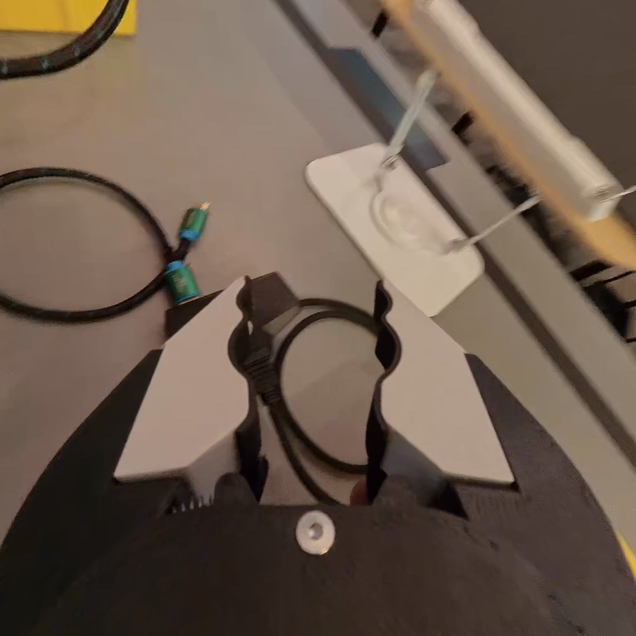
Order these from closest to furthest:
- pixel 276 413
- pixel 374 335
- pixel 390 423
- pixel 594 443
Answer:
pixel 390 423 < pixel 276 413 < pixel 374 335 < pixel 594 443

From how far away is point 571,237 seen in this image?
2206 millimetres

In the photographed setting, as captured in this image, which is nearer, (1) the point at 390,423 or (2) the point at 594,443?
(1) the point at 390,423

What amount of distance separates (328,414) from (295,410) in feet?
0.096

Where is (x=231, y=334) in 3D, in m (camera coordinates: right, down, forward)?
(-0.026, 0.005, 0.097)

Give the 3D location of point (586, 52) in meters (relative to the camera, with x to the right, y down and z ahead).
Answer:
(0.188, -0.187, 0.224)

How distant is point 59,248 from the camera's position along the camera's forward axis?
229 mm

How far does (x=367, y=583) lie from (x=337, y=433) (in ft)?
0.739

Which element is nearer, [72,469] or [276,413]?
[72,469]

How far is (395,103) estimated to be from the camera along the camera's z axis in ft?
1.696

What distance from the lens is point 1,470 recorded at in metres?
0.175

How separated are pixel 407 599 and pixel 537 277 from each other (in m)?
0.552

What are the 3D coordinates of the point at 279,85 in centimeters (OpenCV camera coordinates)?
(-5.1, -30.3, 41.0)

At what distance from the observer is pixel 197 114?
33.3 centimetres

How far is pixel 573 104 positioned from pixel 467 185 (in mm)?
294

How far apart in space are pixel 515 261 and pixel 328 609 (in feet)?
1.765

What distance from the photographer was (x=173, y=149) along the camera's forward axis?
0.997 ft

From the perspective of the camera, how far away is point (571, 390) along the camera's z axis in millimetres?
410

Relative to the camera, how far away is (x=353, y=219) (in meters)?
0.365

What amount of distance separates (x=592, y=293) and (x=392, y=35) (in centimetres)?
221.1

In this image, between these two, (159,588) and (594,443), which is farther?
(594,443)

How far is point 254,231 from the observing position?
30.6cm

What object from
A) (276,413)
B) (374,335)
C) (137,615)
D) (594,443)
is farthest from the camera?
(594,443)
